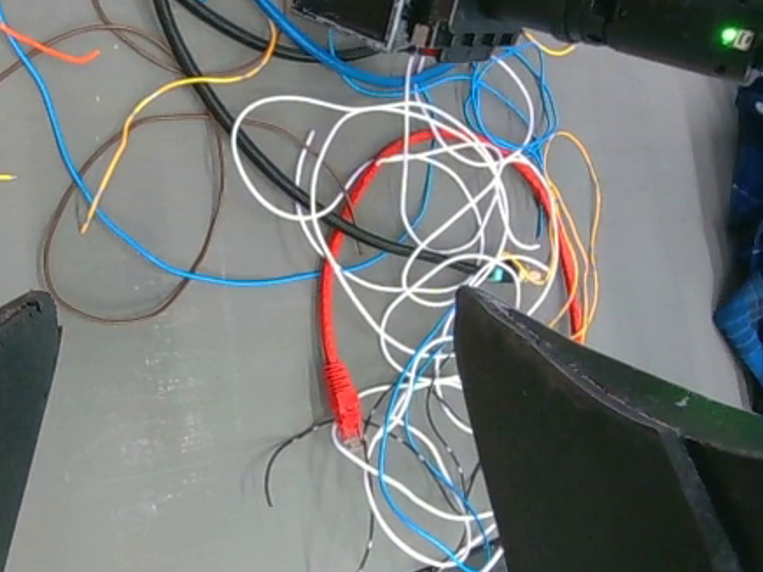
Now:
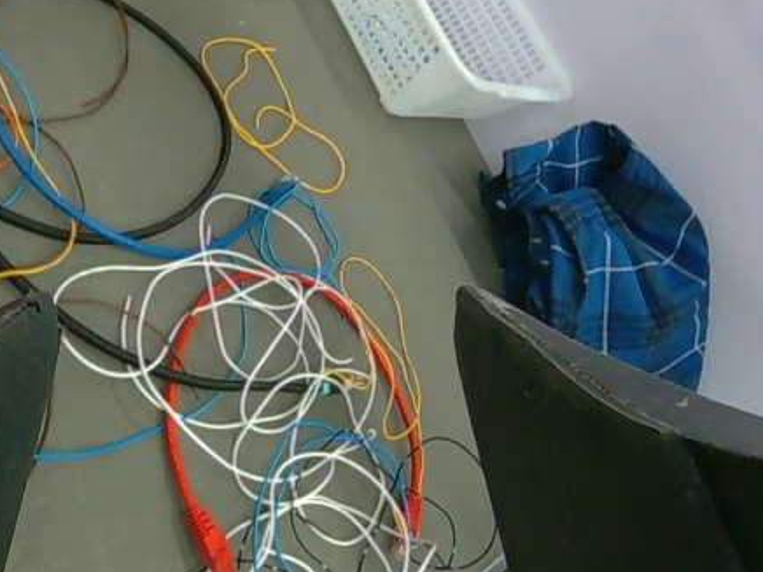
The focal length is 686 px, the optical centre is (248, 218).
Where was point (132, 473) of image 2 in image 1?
[280, 312]
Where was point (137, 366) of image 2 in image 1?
[307, 208]
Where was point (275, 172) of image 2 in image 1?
hidden
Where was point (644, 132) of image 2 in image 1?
out of view
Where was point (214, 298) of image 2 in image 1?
[406, 149]
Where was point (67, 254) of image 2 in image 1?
[262, 66]
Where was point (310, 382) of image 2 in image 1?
[482, 264]
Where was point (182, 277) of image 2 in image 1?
[373, 121]
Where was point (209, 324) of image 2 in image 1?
[392, 177]
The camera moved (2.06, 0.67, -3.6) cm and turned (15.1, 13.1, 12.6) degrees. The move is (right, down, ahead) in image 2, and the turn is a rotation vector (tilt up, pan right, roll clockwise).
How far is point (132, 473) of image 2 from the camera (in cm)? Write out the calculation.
Match in image 1: (280, 312)
Lens distortion: small
With the camera's turn undone = (280, 312) rotated by (-15.1, -13.1, -12.6) degrees = (162, 517)
Shift in y = 517 − 473 = 44 px
Pixels from centre = 517 − 218 = 299 px
Depth = (focal length × move down − pixels from centre × move ahead) / shift = (686 × 0.67 − 299 × (-3.6)) / 44 = (459.62 − (-1076.4)) / 44 = 1536.02 / 44 = 34.9 cm
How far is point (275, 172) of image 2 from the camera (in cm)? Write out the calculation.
Match in image 1: hidden, so can't triangulate
Depth by eye ≈ 54.1 cm
